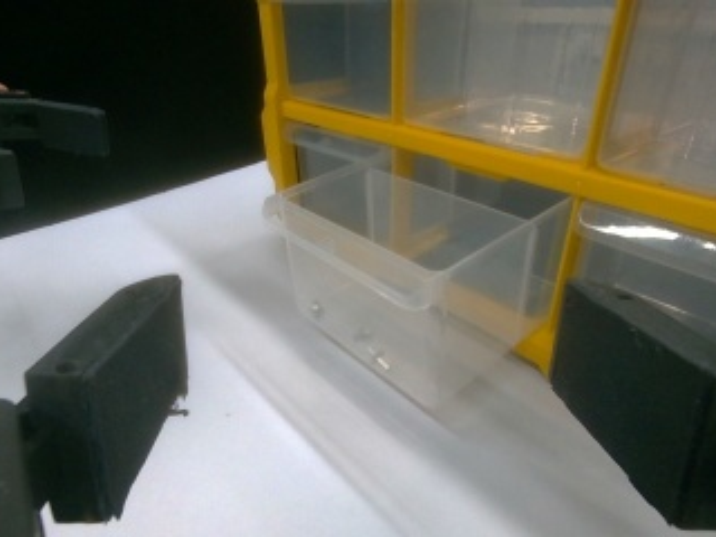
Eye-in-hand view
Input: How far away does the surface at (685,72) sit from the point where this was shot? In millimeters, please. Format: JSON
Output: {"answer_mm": 194}
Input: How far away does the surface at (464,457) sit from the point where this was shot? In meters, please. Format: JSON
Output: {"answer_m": 0.242}
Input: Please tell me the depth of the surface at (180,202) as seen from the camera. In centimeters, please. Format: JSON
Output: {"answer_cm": 52.1}
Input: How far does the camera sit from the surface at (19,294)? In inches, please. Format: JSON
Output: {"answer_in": 14.8}
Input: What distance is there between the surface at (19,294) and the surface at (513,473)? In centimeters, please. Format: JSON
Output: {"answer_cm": 38.3}
